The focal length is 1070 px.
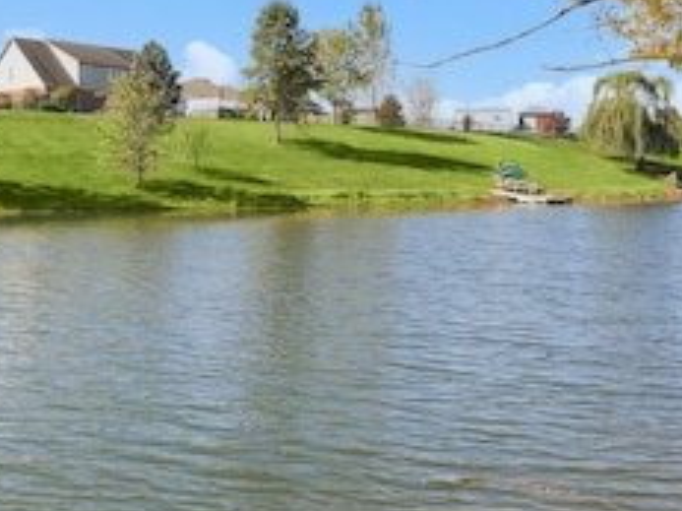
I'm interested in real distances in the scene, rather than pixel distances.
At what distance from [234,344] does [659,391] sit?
9576 mm

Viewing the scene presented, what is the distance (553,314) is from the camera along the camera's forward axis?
1202 inches

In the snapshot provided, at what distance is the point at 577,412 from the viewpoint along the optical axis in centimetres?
1903

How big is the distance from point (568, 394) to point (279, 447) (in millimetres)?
6415

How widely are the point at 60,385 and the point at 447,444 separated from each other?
7.89m

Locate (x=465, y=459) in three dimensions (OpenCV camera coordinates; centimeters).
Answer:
(182, 294, 1614)

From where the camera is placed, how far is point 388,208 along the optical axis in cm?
7835

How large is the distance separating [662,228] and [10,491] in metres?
55.5

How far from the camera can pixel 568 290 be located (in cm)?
3582

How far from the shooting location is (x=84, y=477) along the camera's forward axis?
1517 centimetres

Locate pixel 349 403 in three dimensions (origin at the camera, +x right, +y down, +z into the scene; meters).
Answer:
(0.16, 2.60, 19.62)

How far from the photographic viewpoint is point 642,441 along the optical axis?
17.0 metres

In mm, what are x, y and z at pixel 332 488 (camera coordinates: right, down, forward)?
(-121, 3076, 14735)

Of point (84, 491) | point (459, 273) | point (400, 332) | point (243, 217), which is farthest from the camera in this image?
point (243, 217)

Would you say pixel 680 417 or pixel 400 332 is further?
pixel 400 332

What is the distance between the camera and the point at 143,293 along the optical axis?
33057 millimetres

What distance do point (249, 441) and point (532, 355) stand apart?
9335 millimetres

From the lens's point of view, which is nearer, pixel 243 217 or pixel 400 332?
pixel 400 332

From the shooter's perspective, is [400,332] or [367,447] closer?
[367,447]

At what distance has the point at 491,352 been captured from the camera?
80.8ft

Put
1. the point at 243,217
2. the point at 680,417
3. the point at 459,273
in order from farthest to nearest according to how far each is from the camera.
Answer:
1. the point at 243,217
2. the point at 459,273
3. the point at 680,417

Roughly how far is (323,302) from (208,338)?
662cm

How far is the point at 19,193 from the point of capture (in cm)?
7119
